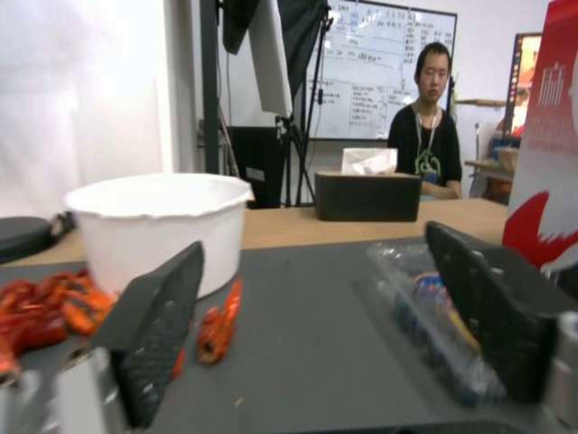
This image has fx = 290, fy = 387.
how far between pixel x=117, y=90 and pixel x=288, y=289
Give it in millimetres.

It comes to 455 mm.

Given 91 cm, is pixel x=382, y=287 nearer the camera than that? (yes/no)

yes

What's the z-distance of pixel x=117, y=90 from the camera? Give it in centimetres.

About 56 cm from the camera.

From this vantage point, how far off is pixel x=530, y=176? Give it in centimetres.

Roughly 42 cm from the viewpoint.

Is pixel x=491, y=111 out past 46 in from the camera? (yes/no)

yes

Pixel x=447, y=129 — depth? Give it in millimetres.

About 1933 mm from the camera.

